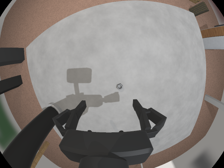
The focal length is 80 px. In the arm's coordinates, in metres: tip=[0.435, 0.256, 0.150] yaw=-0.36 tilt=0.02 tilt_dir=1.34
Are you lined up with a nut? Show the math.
Nut: pixel (120, 88)
Going straight down, the gripper lands at: (110, 89)
Gap right in the picture ≈ 0.033 m
Gap up in the picture ≈ 0.007 m
Picture right, in the arm's axes = (cos(yaw), sin(yaw)) = (cos(-0.36), sin(-0.36)) = (0.936, -0.352)
Picture up, in the arm's axes = (-sin(yaw), cos(yaw)) = (0.352, 0.936)
Move = gap right × picture right + gap up × picture up = 0.033 × (0.936, -0.352) + 0.007 × (0.352, 0.936) = (0.033, -0.005) m
New position = tip + move = (0.435, 0.256) + (0.033, -0.005) = (0.468, 0.251) m
Length of the move = √(0.033² + (-0.005)²) = 0.033 m
Lined up (within 0.02 m)? 0.033 ≥ 0.02, so no
